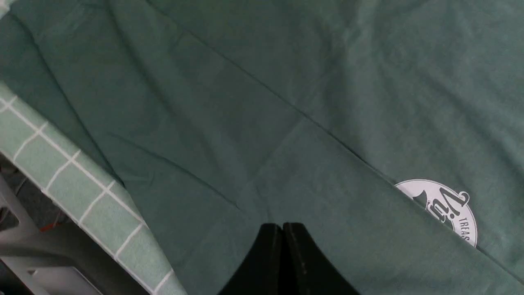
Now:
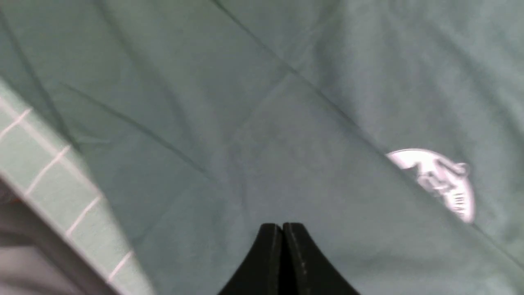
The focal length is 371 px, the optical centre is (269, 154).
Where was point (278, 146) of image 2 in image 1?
[297, 180]
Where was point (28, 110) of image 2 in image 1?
[77, 152]
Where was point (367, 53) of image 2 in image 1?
[372, 97]
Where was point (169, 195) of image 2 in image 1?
[202, 226]
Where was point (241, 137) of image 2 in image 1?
[265, 173]
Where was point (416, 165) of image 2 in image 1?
[423, 194]
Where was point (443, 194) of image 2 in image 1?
[449, 219]
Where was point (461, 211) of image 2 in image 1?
[467, 235]
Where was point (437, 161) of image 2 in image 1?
[441, 190]
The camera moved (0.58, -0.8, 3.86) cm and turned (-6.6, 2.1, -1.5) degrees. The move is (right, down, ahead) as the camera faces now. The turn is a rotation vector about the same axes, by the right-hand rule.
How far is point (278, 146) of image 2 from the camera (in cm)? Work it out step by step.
Same point in image 1: (297, 180)
Lens distortion: small
Corrected for the turn = (297, 180) rotated by (6.6, -2.1, 1.5) degrees = (283, 138)
Shift in y = 138 - 146 = -8 px, too small to triangulate
Depth ~ 28.0 cm
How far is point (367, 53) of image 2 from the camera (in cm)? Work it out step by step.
Same point in image 1: (372, 97)
Lens distortion: small
Corrected for the turn = (372, 97) rotated by (6.6, -2.1, 1.5) degrees = (362, 56)
Shift in x = 362 - 367 = -5 px, too small to triangulate
Depth ~ 28.1 cm
